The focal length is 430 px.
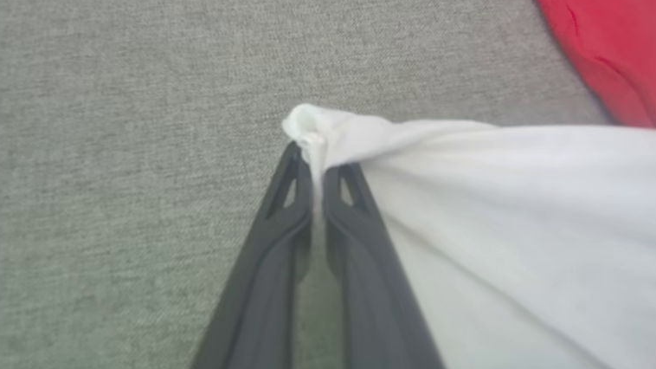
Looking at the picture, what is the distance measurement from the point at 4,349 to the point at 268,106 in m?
0.093

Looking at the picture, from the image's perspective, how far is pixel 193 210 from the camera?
0.123 meters

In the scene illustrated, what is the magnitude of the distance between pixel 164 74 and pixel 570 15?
0.495ft

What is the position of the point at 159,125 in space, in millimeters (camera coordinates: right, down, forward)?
(-53, -19, 132)

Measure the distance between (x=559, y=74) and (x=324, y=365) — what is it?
0.123m

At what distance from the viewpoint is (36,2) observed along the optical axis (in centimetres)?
14.9

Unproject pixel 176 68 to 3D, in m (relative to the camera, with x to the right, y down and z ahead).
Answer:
(-0.051, -0.039, 0.140)

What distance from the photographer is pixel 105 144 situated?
0.423 feet

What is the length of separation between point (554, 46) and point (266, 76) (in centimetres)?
10.7

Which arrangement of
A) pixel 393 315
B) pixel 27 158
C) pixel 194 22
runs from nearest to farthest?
pixel 393 315
pixel 27 158
pixel 194 22

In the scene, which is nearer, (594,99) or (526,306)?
(526,306)

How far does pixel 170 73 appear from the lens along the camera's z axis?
13.9 centimetres

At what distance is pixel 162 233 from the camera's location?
4.75 inches

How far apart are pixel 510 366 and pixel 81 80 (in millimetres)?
151

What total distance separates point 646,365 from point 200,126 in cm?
13.2

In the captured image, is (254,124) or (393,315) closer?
(393,315)

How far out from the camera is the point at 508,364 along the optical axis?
0.351 ft

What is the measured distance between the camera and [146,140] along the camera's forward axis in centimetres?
13.0

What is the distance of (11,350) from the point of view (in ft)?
0.360

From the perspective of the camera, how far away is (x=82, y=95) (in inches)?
5.30

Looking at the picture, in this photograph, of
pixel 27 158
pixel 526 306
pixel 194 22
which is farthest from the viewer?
pixel 194 22

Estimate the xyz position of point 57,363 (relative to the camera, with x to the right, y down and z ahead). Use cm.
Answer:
(-6.6, 4.4, 10.9)

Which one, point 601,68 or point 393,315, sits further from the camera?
point 601,68
